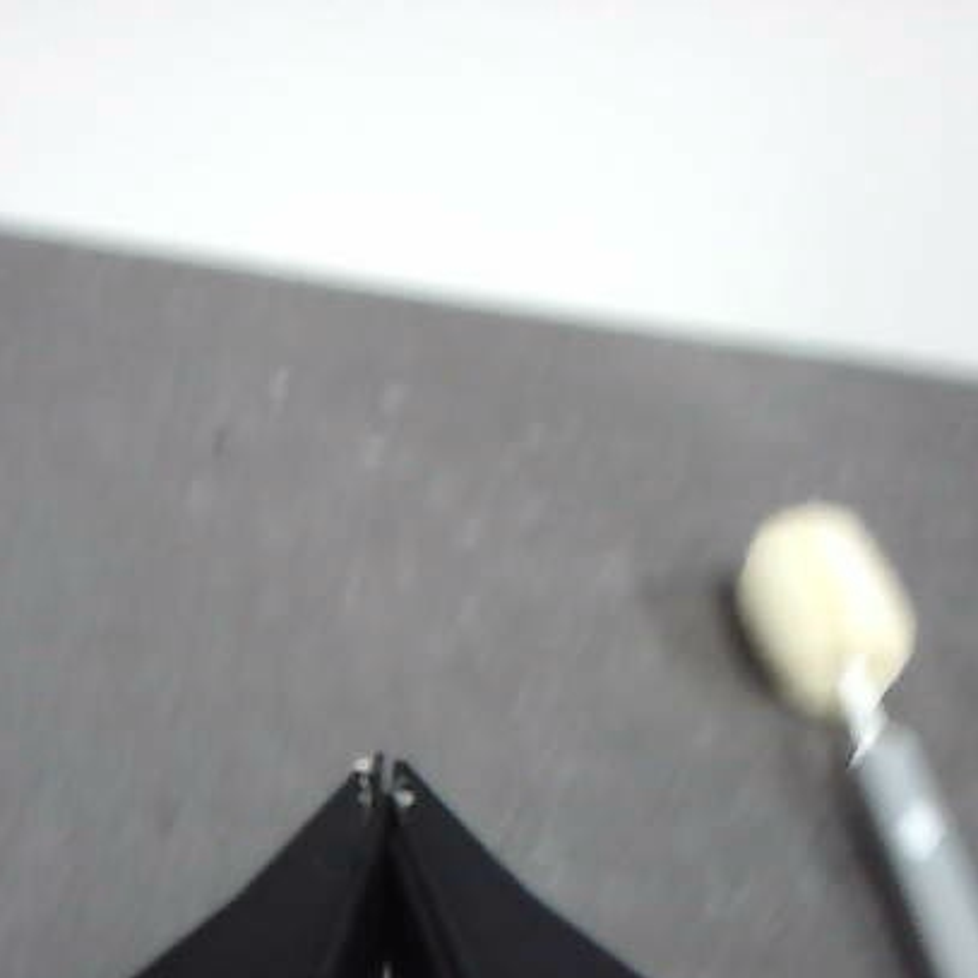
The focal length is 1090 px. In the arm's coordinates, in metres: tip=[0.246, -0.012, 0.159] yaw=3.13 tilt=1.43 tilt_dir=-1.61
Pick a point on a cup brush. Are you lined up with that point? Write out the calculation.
Cup brush: at (859, 722)
Where the gripper would land if lowered vertically: below the picture
Error right in the picture ≈ 0.195 m
Error up in the picture ≈ 0.215 m
Picture right, in the arm's axes = (cos(yaw), sin(yaw)) = (cos(3.13), sin(3.13)) = (-1.000, 0.012)
Picture up, in the arm's axes = (-sin(yaw), cos(yaw)) = (-0.012, -1.000)
Move = error right × picture right + error up × picture up = 0.195 × (-1.000, 0.012) + 0.215 × (-0.012, -1.000) = (-0.198, -0.213) m
New position = tip + move = (0.246, -0.012) + (-0.198, -0.213) = (0.048, -0.225) m
Distance to move = √((-0.198)² + (-0.213)²) = 0.291 m
Lined up (within 0.02 m)? 0.291 ≥ 0.02, so no
